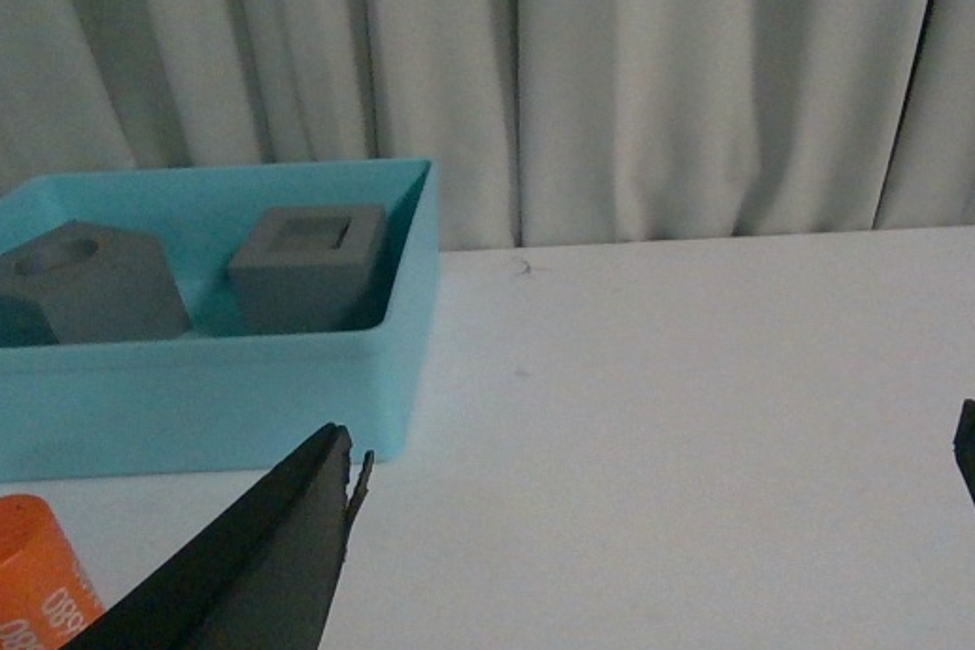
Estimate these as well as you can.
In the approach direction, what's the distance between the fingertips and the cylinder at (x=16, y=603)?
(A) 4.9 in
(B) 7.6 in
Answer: (A) 4.9 in
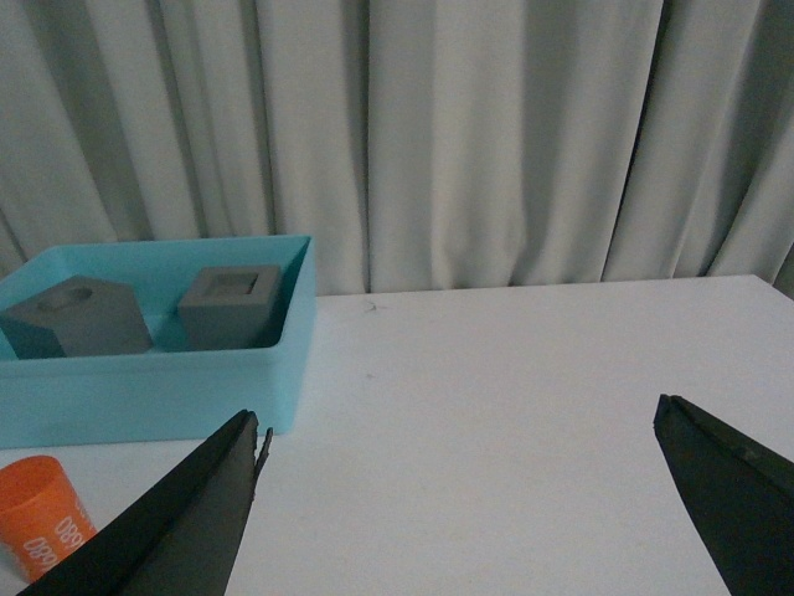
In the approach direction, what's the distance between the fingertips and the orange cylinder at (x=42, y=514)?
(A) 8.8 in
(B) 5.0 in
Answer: (B) 5.0 in
